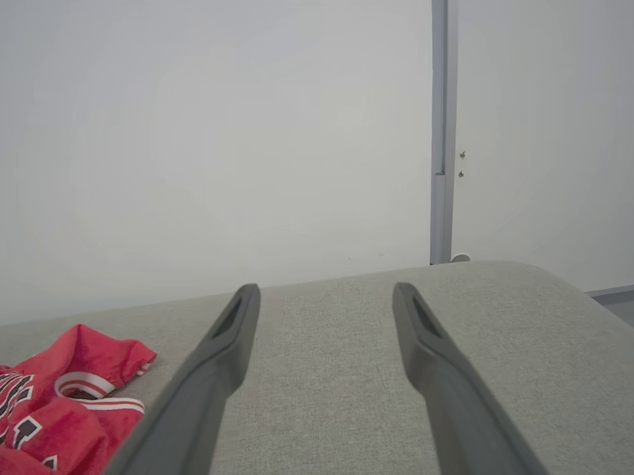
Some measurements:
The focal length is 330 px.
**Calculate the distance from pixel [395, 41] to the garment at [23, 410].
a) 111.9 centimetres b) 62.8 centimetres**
b)

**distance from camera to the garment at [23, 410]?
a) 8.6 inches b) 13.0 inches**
a)

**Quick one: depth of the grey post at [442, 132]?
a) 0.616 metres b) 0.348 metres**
a)

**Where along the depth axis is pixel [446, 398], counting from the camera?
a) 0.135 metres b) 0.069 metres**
b)

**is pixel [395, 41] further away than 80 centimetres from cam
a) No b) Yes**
a)

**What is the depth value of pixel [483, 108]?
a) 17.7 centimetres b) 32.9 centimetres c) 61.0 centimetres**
c)

